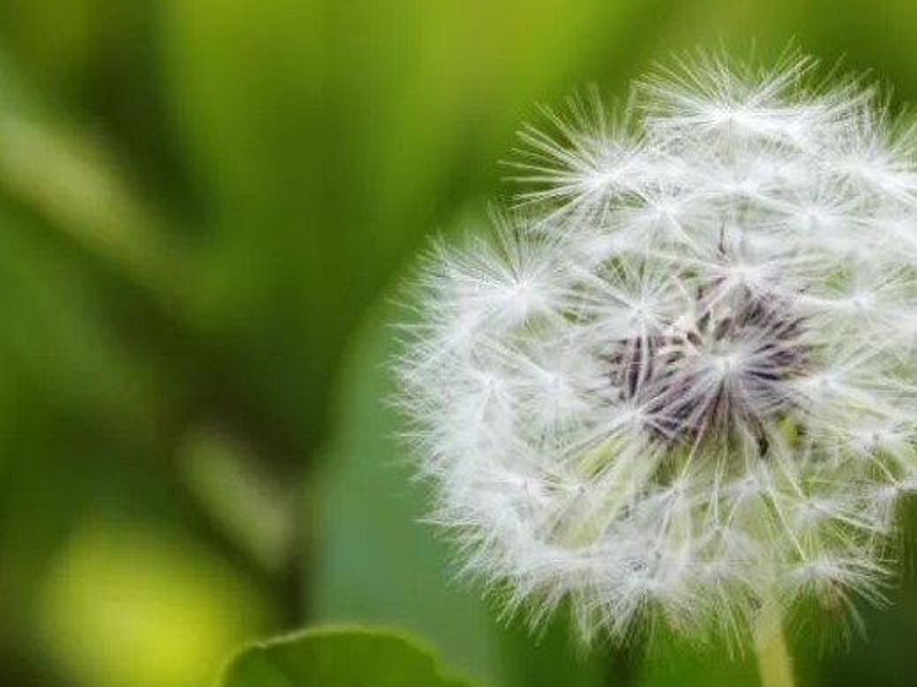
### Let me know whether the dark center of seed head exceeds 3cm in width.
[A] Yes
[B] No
[B]

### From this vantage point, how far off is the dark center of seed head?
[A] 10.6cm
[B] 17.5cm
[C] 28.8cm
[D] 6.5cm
[B]

